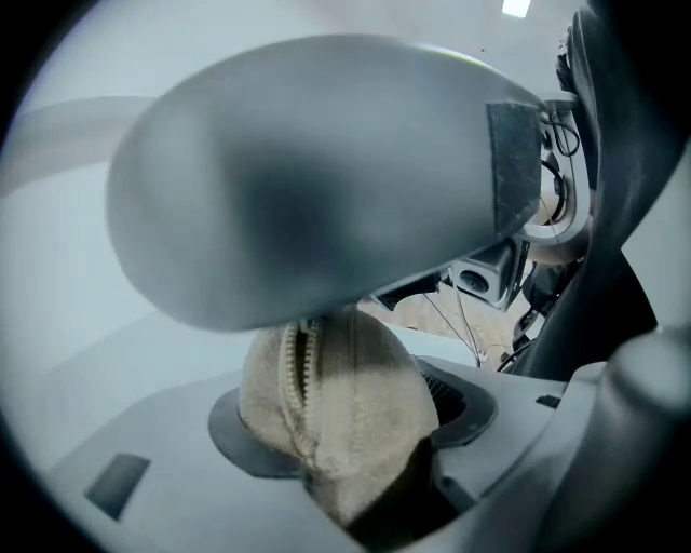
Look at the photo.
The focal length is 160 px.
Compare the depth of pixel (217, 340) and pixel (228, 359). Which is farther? Pixel (217, 340)
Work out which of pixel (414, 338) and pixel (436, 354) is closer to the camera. Pixel (436, 354)
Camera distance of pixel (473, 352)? 33.9 cm
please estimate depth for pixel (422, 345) 37.5 cm
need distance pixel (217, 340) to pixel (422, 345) 54.7 cm
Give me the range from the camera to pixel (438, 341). 38.2 cm
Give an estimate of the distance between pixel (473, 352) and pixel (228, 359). 60.4 cm
